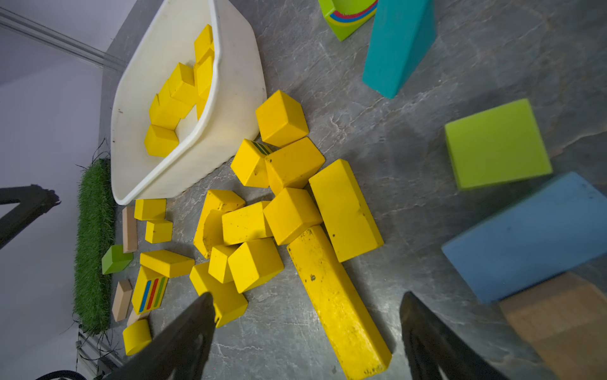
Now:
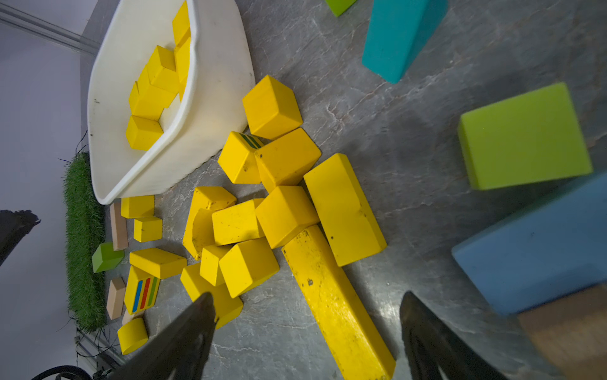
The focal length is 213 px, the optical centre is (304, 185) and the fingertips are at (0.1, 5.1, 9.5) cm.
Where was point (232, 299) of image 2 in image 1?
[238, 295]
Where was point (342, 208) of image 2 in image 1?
[343, 208]
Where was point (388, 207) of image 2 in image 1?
[385, 209]
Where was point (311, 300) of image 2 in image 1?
[313, 295]
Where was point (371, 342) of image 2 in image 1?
[369, 334]
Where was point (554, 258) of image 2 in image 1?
[529, 250]
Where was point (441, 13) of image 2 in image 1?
[430, 40]
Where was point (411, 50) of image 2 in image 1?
[404, 70]
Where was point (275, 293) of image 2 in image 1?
[279, 291]
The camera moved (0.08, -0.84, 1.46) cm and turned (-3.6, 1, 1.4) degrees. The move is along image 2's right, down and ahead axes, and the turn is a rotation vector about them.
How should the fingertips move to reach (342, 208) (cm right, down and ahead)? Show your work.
In image 1: (343, 208)
Lens distortion: small
Corrected for the turn = (343, 208) rotated by (3.6, -1, -1.4) degrees = (339, 194)
Disparity in y = 194 − 208 = -14 px
Pixels from centre = 194 − 185 = 9 px
Depth = (focal length × move down − pixels from centre × move ahead) / disparity = (213 × (-0.84) − 9 × 1.46) / (-14) = (-178.92 − 13.14) / (-14) = -192.06 / (-14) = 13.7 cm
Right of the camera = (x − centre x) × depth / focal length = (342 − 304) × 13.7 / 213 = 2.4 cm
Down from the camera = (y − centre y) × depth / focal length = (208 − 185) × 13.7 / 213 = 1.5 cm
From the fingertips = (right, down, depth) − fingertips = (2.4, 1.5, 13.7) − (0.1, 5.1, 9.5) = (2.3, -3.6, 4.2) cm
Is that point where the fingertips would close? no
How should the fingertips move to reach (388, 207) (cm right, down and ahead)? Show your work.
In image 1: (385, 209)
Lens distortion: small, but non-square pixels can throw off triangulation
Depth ≈ 13.1 cm
Right of the camera = (x − centre x) × depth / focal length = (388 − 304) × 13.1 / 213 = 5.2 cm
Down from the camera = (y − centre y) × depth / focal length = (207 − 185) × 13.1 / 213 = 1.4 cm
From the fingertips = (right, down, depth) − fingertips = (5.2, 1.4, 13.1) − (0.1, 5.1, 9.5) = (5.1, -3.7, 3.6) cm
Is that point where the fingertips would close? no
